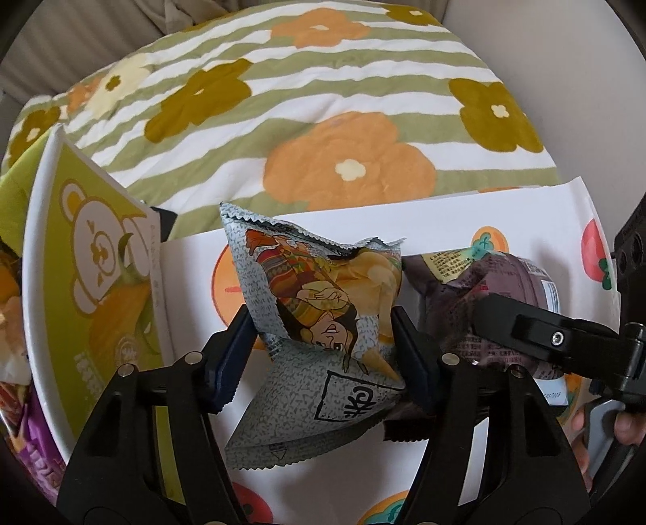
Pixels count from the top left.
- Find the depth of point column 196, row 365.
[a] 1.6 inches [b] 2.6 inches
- [b] 2.6 inches
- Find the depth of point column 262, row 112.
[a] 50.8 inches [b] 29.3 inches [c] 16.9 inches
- [c] 16.9 inches
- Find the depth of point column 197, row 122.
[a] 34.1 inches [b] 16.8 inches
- [b] 16.8 inches
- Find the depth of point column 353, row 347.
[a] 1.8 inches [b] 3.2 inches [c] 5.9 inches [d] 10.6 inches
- [b] 3.2 inches
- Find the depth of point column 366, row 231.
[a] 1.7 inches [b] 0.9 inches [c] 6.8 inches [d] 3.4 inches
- [c] 6.8 inches
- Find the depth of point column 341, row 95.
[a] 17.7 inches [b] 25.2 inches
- [a] 17.7 inches
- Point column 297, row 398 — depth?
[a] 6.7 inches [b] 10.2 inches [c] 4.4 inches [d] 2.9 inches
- [d] 2.9 inches
